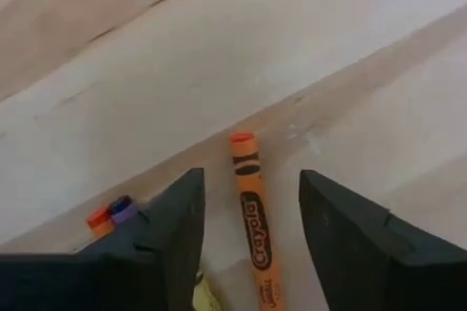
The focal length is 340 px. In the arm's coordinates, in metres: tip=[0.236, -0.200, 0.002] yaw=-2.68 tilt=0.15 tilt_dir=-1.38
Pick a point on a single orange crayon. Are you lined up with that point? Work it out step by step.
Single orange crayon: pixel (253, 230)
Spot straight below the gripper: (252, 181)
Error right in the picture ≈ 0.000 m
Error up in the picture ≈ -0.017 m
Picture right, in the arm's axes = (cos(yaw), sin(yaw)) = (cos(-2.68), sin(-2.68)) = (-0.895, -0.445)
Picture up, in the arm's axes = (-sin(yaw), cos(yaw)) = (0.445, -0.895)
Move = error right × picture right + error up × picture up = 0.000 × (-0.895, -0.445) + (-0.017) × (0.445, -0.895) = (-0.008, 0.015) m
New position = tip + move = (0.236, -0.200) + (-0.008, 0.015) = (0.228, -0.185) m
Distance to move = √((-0.008)² + 0.015²) = 0.017 m
Lined up (within 0.02 m)? 0.017 < 0.02, so yes
